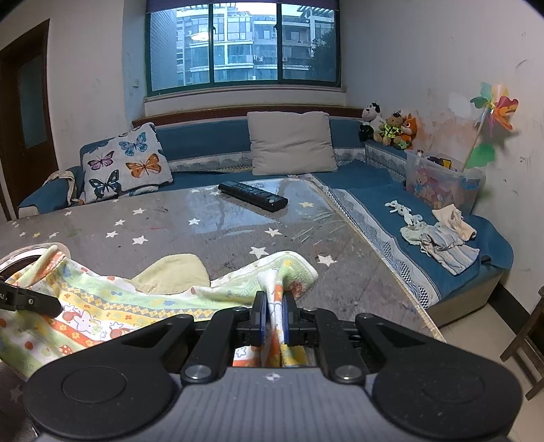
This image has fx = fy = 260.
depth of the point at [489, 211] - 39 in
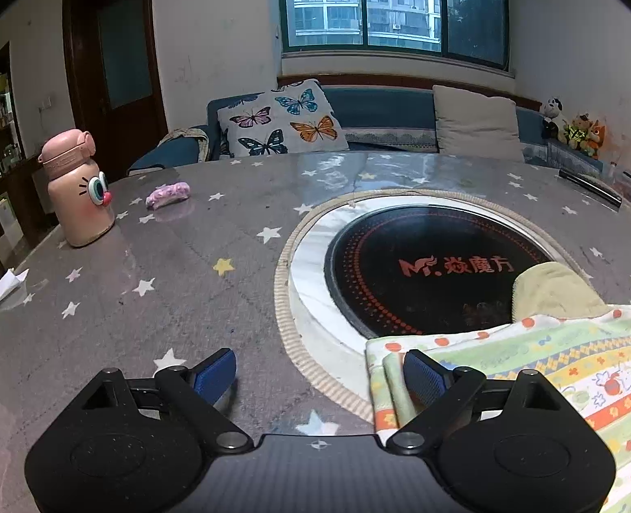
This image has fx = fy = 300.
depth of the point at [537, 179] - 17 in
